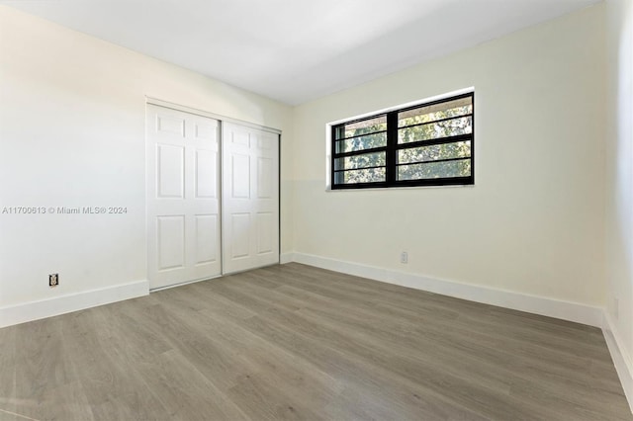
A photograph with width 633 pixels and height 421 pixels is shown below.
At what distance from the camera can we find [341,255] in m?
3.79

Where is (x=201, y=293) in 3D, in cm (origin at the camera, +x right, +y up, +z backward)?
(-124, -89, -290)

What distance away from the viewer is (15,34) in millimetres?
2150

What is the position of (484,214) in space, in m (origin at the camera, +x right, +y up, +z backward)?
(1.63, -0.04, -2.61)

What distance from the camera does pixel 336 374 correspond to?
151 centimetres

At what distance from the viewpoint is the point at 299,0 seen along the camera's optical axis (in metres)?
2.07

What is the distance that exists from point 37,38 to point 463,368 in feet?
13.2

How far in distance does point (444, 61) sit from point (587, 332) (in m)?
2.69

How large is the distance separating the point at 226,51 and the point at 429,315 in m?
3.22

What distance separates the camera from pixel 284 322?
2.17 metres

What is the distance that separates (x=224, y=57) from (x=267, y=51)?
0.51 meters

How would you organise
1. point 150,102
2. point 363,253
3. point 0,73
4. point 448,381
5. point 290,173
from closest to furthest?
point 448,381
point 0,73
point 150,102
point 363,253
point 290,173

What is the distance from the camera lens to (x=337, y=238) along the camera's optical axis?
3.84 meters

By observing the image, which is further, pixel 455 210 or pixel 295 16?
pixel 455 210

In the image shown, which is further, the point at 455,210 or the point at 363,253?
the point at 363,253

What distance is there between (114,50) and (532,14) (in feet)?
12.4

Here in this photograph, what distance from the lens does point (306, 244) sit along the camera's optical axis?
14.0 ft

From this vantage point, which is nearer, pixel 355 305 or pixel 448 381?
pixel 448 381

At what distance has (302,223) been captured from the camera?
4.33 m

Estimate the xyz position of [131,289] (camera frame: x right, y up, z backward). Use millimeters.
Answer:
(-1888, -800, -2732)

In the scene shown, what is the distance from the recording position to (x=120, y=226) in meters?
2.69

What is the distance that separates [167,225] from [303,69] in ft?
7.93

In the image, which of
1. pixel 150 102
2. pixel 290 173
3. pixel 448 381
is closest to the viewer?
pixel 448 381
